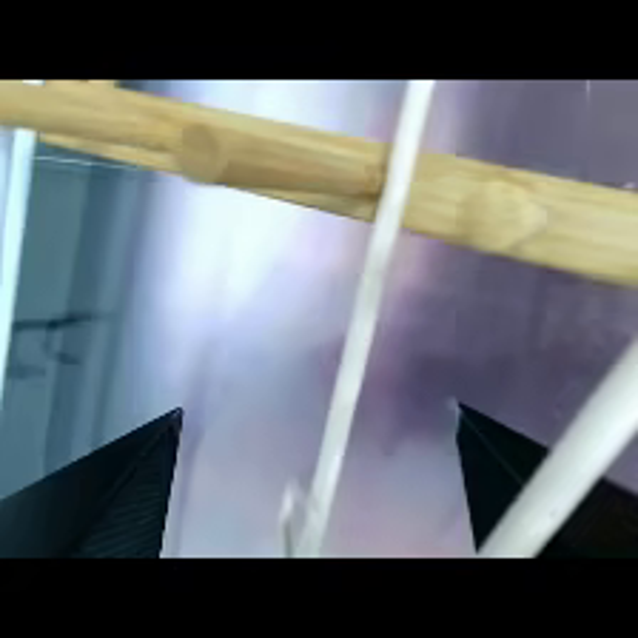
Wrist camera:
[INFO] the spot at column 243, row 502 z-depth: 0.22 meters
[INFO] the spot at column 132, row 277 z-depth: 0.23 meters
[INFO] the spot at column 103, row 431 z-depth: 0.24 meters
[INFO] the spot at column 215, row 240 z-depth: 0.21 meters
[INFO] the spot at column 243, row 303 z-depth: 0.21 meters
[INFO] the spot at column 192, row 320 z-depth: 0.22 meters
